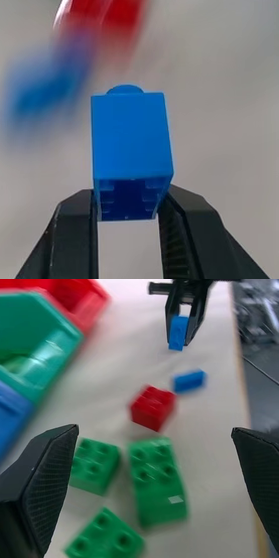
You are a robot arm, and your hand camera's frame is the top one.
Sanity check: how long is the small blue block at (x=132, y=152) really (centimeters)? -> I'd put the small blue block at (x=132, y=152) at 3.4 centimeters.
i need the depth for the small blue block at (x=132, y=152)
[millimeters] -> I'd say 86 millimeters.
